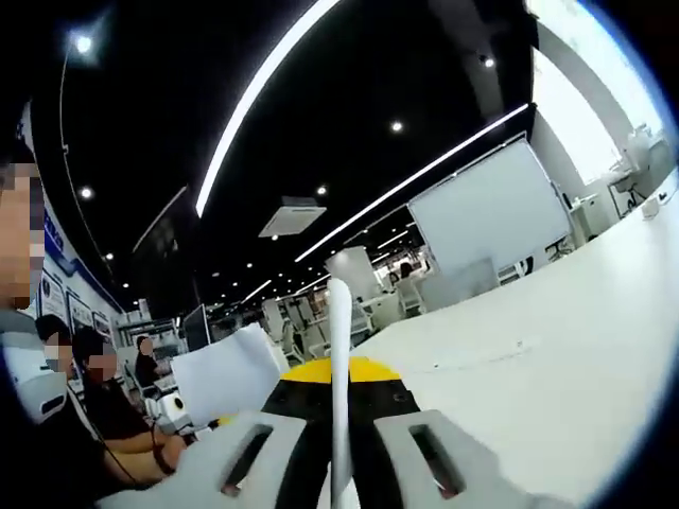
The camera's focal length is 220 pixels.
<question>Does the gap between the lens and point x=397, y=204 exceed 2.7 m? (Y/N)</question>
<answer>Y</answer>
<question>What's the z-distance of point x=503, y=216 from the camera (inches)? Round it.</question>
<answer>39 in</answer>
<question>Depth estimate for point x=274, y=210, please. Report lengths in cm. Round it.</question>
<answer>335 cm</answer>
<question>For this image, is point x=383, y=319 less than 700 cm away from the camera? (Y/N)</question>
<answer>Y</answer>
